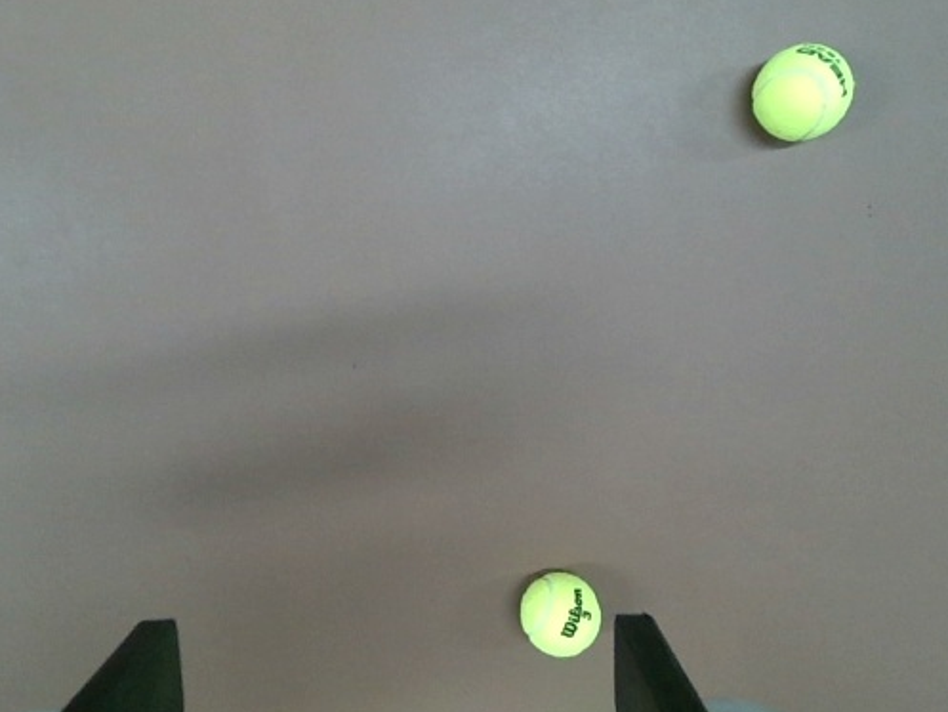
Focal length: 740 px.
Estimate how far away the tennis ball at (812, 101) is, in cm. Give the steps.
Real size ≈ 6.6 cm
Opposite edges: (770, 59), (836, 125)
Apparent size = √((836 − 770)² + (125 − 59)²) = 93 px
Depth = focal length × real size ÷ apparent size = 740 × 6.6 ÷ 93 = 52.5 cm
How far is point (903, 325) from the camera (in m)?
0.599
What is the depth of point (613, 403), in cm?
62.5
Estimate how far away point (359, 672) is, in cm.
69.3
